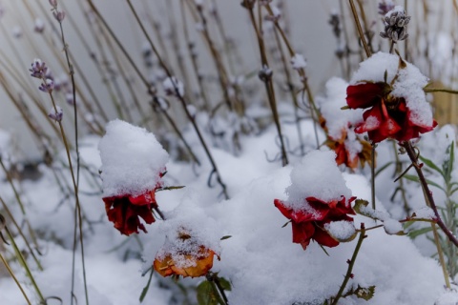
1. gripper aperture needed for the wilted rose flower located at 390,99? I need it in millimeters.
About 59 mm.
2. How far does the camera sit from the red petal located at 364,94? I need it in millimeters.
About 534 mm.
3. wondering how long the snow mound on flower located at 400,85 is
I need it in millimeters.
About 57 mm.
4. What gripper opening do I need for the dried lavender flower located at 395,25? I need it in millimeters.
About 16 mm.
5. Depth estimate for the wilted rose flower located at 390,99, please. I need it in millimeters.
About 540 mm.
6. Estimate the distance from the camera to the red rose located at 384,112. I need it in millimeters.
About 526 mm.
